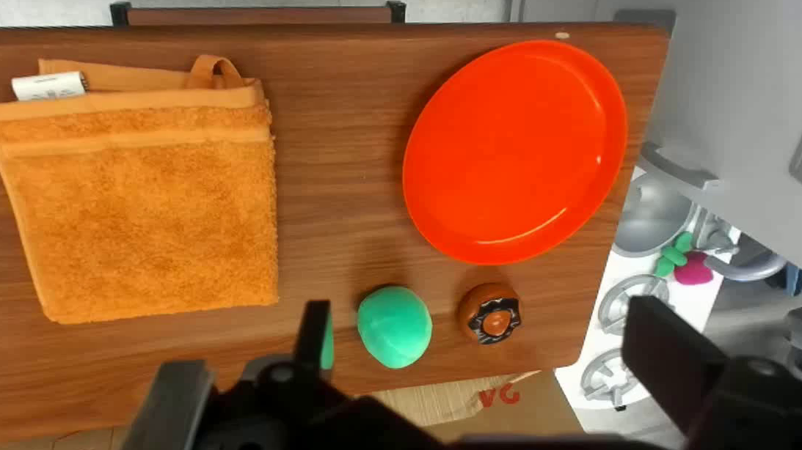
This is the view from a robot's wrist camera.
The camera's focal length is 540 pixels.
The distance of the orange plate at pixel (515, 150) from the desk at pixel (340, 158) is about 14cm.
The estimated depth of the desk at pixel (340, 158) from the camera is 41cm.
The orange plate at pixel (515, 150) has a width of 19cm.
